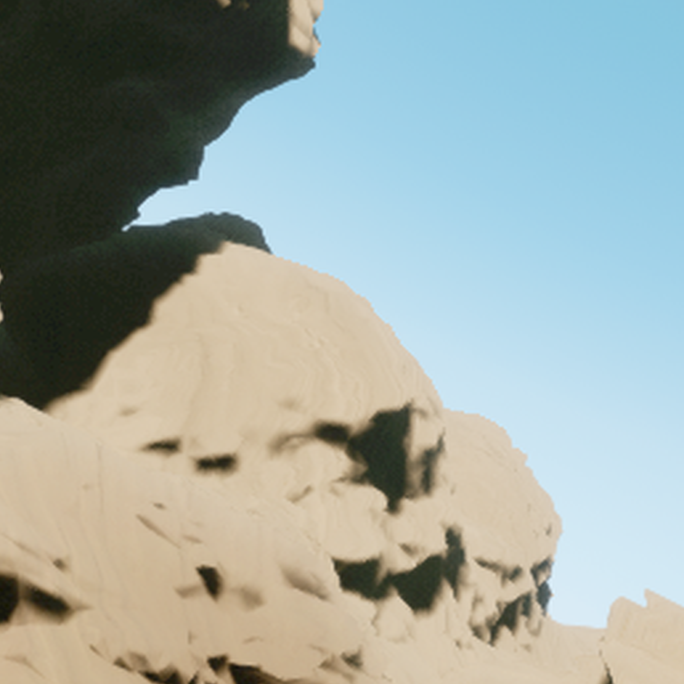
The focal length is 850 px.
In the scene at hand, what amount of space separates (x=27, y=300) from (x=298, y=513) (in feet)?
38.5

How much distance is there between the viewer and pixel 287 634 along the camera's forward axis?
23.1m

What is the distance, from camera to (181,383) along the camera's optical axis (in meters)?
29.8

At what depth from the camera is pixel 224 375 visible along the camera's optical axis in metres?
30.8

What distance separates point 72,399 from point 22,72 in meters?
11.0

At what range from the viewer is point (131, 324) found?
1263 inches

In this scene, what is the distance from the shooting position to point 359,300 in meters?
40.3

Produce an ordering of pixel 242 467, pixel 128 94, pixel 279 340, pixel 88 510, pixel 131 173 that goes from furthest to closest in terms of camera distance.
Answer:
pixel 131 173, pixel 128 94, pixel 279 340, pixel 242 467, pixel 88 510

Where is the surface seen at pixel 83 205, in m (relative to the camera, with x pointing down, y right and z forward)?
(-6.21, -11.01, 37.26)

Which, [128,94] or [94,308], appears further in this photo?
[128,94]

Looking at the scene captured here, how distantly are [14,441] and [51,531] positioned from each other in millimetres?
2833

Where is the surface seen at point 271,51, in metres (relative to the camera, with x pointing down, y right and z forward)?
(-15.01, -3.51, 41.92)

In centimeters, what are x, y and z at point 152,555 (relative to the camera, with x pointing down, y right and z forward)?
(449, -408, 2025)

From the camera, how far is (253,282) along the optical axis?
119 feet

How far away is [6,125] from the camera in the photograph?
29.1 meters

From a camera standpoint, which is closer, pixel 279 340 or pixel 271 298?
pixel 279 340

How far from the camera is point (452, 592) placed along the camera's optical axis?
42355mm

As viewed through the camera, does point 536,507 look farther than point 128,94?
Yes

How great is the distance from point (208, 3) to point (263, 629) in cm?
2361

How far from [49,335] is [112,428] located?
403cm

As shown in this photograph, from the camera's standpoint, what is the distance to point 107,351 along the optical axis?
30.8 m

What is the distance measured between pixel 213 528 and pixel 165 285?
44.4ft

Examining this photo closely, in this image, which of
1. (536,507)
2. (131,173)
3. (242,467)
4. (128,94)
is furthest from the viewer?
(536,507)
